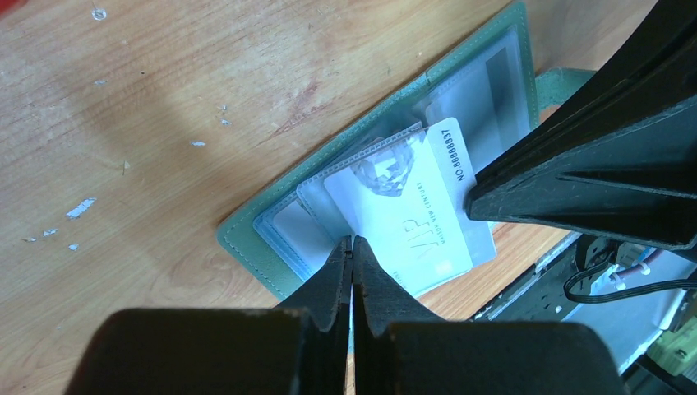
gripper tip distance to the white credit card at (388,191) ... 3 cm
